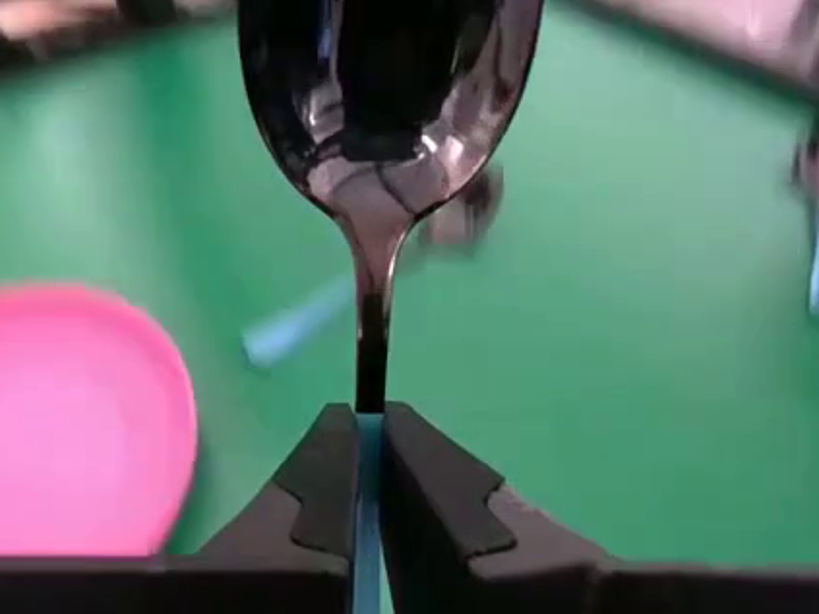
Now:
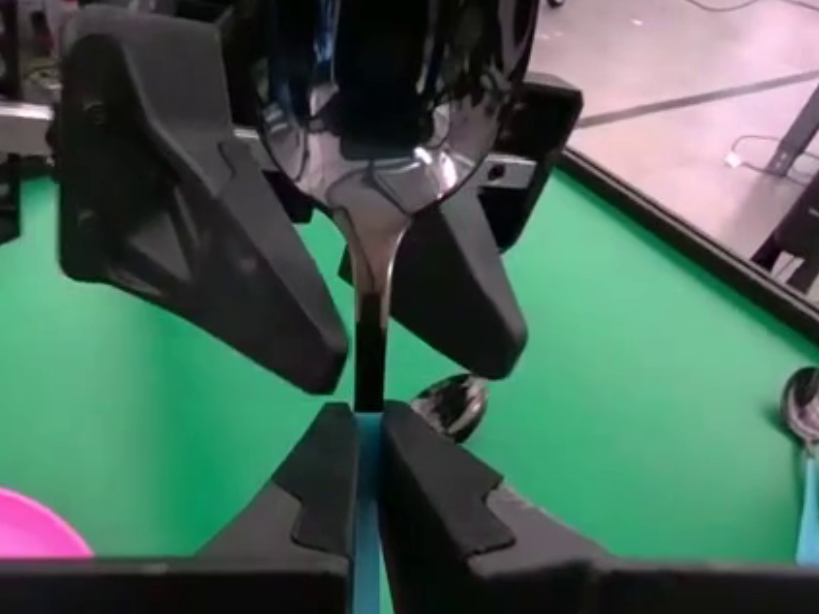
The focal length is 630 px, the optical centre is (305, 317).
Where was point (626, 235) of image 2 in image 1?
[632, 46]
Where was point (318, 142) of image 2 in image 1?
moved
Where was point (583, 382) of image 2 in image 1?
[595, 170]
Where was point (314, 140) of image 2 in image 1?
moved
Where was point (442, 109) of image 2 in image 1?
moved
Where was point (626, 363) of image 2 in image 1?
[636, 151]
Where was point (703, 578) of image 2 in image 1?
on the gripper
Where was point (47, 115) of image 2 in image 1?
out of view
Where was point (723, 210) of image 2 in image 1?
hidden
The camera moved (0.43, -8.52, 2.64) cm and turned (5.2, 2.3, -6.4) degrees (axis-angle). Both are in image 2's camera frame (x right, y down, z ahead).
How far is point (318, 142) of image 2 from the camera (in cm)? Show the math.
In image 1: it moved, so can't triangulate
Depth: about 10.5 cm
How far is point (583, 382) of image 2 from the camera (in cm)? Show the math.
In image 1: (595, 170)
Lens distortion: small
With the camera's turn undone = (595, 170) rotated by (-5.2, -2.3, 6.4) degrees = (572, 262)
Disparity in y = 262 - 382 = -120 px
Pixels from centre = 262 - 317 = -55 px
Depth = (focal length * move down - pixels from centre * move ahead) / disparity = (630 * (-8.52) - (-55) * 2.64) / (-120) = (-5367.6 - (-145.2)) / (-120) = -5222.4 / (-120) = 43.5 cm
